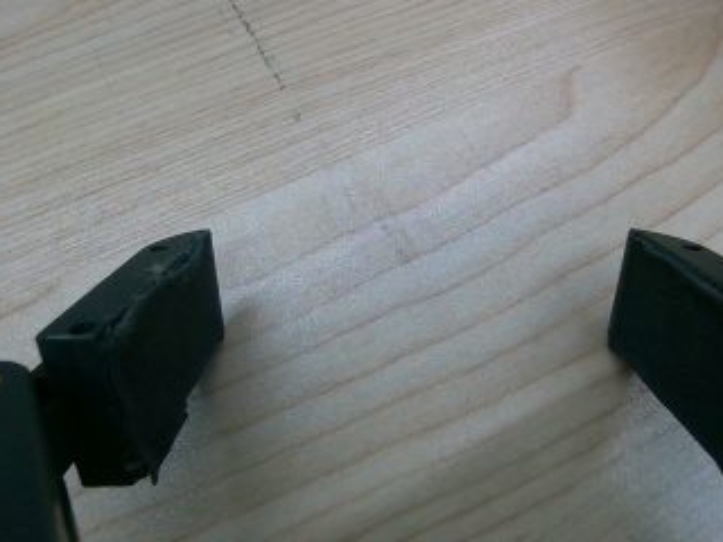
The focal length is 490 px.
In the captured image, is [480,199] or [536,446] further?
[480,199]

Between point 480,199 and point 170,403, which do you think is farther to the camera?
point 480,199

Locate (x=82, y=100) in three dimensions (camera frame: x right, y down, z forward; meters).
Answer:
(-0.072, -0.044, 0.128)

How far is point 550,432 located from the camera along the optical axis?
9.1 centimetres

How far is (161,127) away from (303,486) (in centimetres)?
9.2

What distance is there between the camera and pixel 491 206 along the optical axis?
11.2 centimetres

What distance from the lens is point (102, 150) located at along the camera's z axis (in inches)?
4.79

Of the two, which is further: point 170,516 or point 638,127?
point 638,127

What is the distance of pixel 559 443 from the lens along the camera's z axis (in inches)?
3.56

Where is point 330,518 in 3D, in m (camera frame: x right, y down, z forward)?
(-0.005, 0.044, 0.087)

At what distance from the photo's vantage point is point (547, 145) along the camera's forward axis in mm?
118

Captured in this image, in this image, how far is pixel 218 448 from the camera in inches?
3.64

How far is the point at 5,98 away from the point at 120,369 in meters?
0.105

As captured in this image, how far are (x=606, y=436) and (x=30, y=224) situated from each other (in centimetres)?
13.0

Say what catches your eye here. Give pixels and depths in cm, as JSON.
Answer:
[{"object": "worktop", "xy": [412, 136], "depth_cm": 12.1}]

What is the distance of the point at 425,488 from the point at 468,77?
0.100 meters

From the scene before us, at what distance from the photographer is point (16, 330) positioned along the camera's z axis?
10.3 centimetres

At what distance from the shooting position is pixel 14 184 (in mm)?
118
